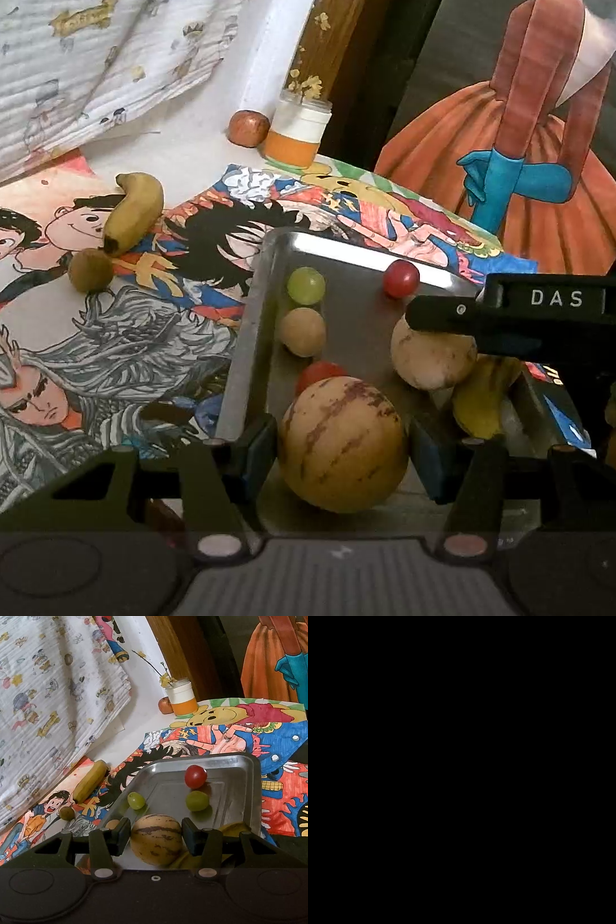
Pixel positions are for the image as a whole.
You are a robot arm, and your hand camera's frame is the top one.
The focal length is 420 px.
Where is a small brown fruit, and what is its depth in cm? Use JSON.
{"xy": [90, 270], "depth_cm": 20.8}
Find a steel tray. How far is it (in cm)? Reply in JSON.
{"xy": [254, 327], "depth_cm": 22.9}
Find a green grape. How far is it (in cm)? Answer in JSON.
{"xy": [306, 286], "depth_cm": 28.1}
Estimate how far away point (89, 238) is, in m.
0.262
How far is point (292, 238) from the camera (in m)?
0.355
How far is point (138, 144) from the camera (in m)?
0.426
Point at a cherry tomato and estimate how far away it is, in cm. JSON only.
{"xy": [401, 278], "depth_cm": 33.0}
